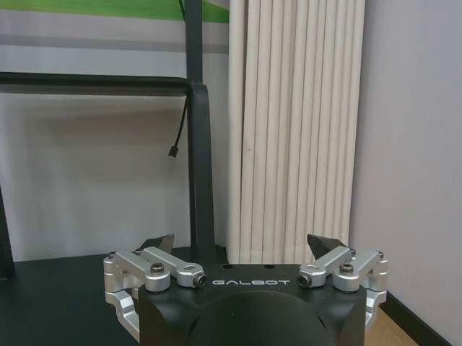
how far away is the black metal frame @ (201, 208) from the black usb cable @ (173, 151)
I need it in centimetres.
19.3 centimetres
